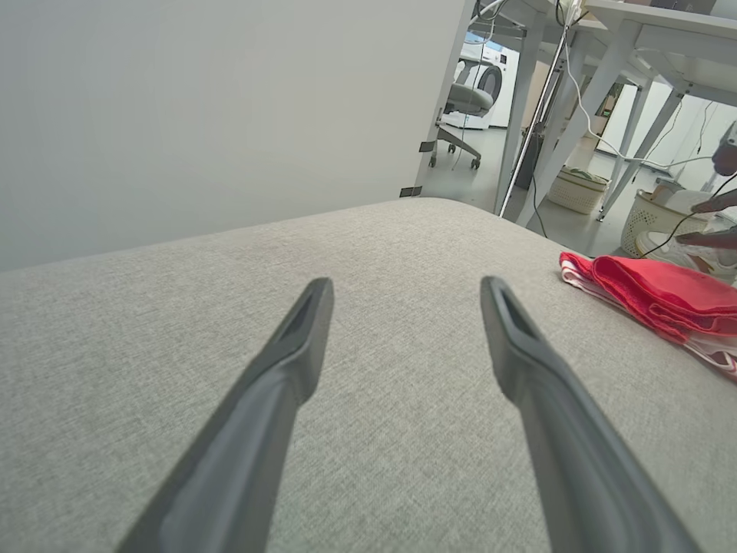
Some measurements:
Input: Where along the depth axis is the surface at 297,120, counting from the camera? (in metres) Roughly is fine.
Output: 0.53 metres.
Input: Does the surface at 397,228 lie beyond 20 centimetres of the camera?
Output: Yes.
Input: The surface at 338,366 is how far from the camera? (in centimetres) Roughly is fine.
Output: 20 centimetres.
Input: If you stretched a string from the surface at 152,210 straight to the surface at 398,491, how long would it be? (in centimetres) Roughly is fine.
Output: 45 centimetres.
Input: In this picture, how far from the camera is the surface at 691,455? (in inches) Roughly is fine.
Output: 8 inches.
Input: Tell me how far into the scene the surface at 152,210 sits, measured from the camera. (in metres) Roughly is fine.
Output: 0.47 metres.
